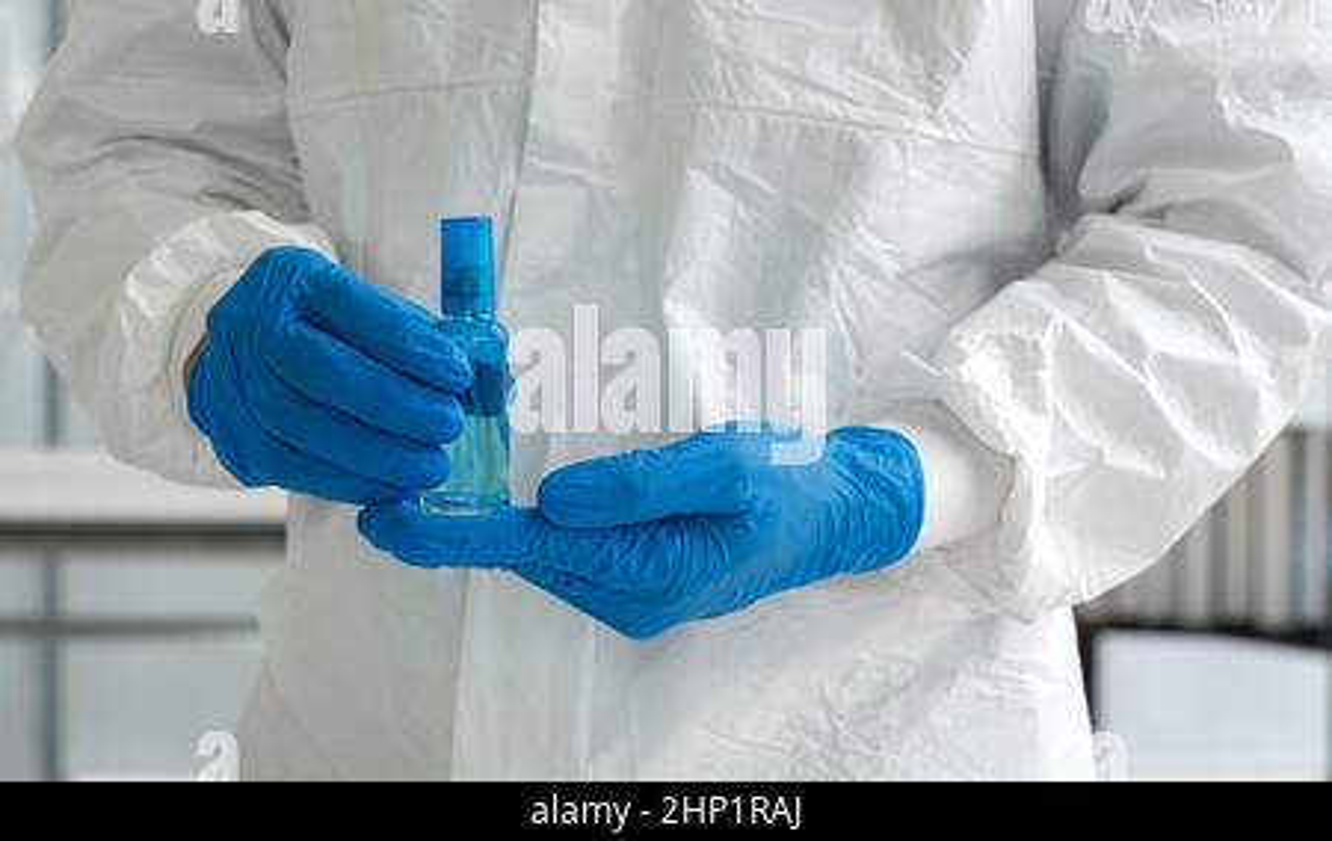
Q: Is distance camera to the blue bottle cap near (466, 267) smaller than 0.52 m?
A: No.
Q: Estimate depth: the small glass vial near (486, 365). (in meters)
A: 1.009 m.
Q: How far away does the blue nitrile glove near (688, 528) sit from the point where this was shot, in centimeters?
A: 100.3 cm.
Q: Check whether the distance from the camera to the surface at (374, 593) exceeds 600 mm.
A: Yes.
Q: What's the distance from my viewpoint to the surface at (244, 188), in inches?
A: 46.8 in.
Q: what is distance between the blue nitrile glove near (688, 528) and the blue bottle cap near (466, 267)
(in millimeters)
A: 123 mm.
